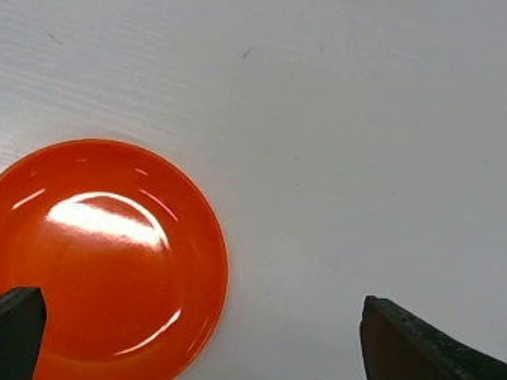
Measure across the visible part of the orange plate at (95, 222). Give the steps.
Actual span ≈ 15.0 cm
Edges: (11, 168), (182, 369)
Span in pixels = √((182 − 11)² + (369 − 168)²) = 264 px
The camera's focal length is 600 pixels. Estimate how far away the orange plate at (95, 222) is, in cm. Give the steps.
Distance from the camera = focal length × actual span / span in pixels = 600 × 15.0 / 264 = 34.1 cm
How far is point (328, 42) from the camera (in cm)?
37.8
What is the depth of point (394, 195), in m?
0.38
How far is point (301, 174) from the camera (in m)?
0.37
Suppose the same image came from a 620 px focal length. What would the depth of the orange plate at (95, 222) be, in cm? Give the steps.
Distance from the camera = focal length × actual span / span in pixels = 620 × 15.0 / 264 = 35.2 cm
